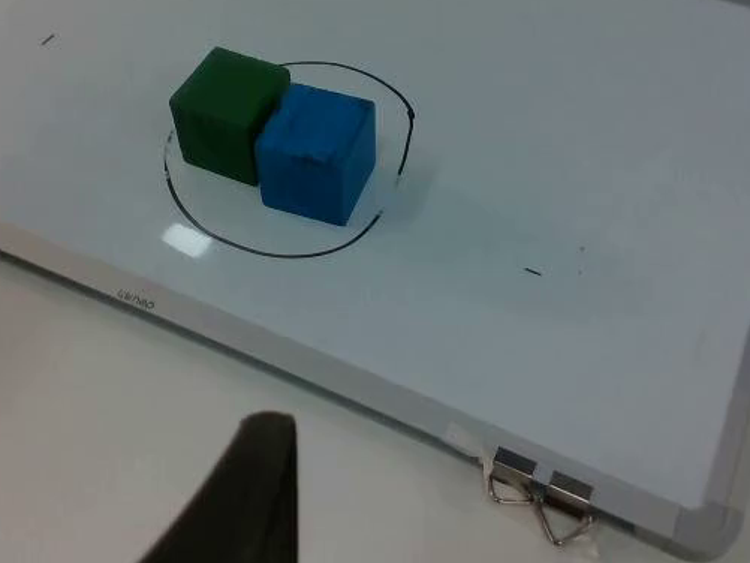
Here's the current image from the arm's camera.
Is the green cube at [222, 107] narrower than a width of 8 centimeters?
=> Yes.
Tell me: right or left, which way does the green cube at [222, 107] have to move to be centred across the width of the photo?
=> Right.
